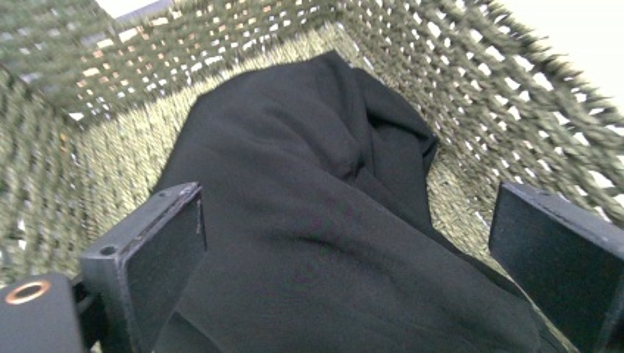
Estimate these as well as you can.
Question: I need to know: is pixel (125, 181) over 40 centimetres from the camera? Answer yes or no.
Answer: no

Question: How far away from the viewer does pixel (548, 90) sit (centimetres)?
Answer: about 12.1 centimetres

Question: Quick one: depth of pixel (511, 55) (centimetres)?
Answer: about 12.9 centimetres

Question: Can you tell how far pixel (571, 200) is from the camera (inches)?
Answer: about 5.2 inches

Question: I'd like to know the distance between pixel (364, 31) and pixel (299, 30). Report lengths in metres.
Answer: about 0.062 metres

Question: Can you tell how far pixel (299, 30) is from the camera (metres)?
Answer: about 0.279 metres

